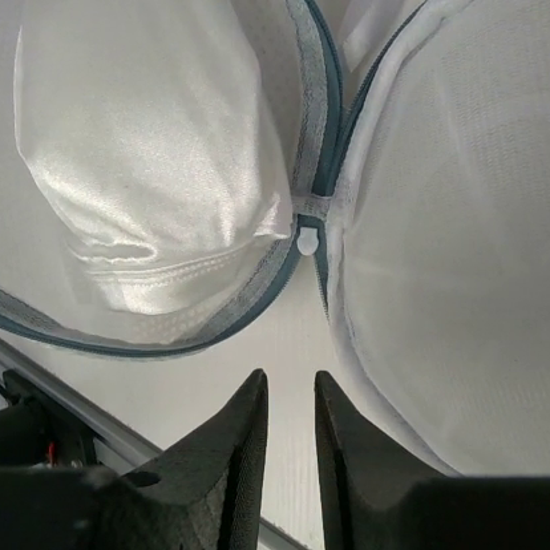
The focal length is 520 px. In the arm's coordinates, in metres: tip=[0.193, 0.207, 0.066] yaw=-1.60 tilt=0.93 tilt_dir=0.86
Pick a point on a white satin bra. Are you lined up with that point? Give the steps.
White satin bra: pixel (144, 160)
Spot straight below the gripper: (394, 336)
Offset right in the image ≈ -0.034 m
Offset up in the image ≈ 0.059 m
Image right, in the arm's axes = (cos(yaw), sin(yaw)) = (cos(-1.60), sin(-1.60)) = (-0.029, -1.000)
Image up, in the arm's axes = (-sin(yaw), cos(yaw)) = (1.000, -0.029)
Move = offset right × image right + offset up × image up = -0.034 × (-0.029, -1.000) + 0.059 × (1.000, -0.029) = (0.060, 0.032) m
Target = tip + move = (0.193, 0.207) + (0.060, 0.032) = (0.253, 0.239) m
Length of the move = √(0.060² + 0.032²) = 0.068 m
Lined up (within 0.02 m)? 0.068 ≥ 0.02, so no
